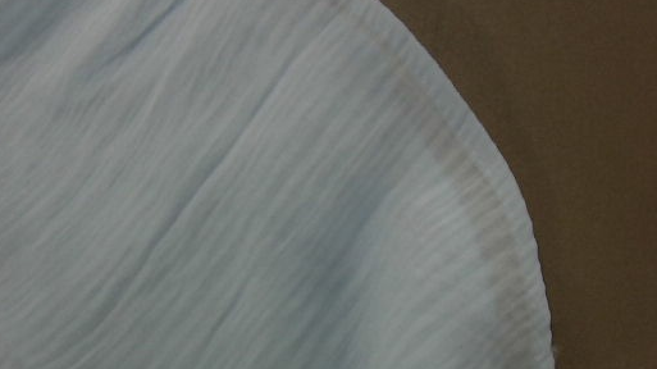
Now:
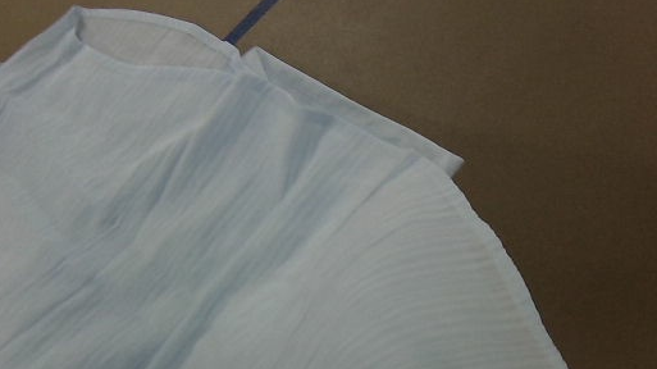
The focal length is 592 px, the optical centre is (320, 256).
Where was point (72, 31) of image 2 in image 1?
out of view
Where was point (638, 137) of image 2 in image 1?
out of view
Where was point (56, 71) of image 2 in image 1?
out of view
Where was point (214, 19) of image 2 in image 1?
out of view
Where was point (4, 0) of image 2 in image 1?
out of view
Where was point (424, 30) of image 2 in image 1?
out of view
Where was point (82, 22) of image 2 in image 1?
out of view
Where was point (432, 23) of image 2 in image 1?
out of view
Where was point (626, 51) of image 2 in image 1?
out of view
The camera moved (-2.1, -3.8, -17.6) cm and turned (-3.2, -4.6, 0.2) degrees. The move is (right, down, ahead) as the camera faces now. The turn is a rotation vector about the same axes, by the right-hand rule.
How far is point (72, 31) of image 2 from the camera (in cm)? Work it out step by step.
In image 1: out of view, so can't triangulate
Depth ≈ 46.7 cm
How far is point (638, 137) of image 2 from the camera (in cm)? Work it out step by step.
In image 1: out of view, so can't triangulate
Depth ≈ 33.6 cm
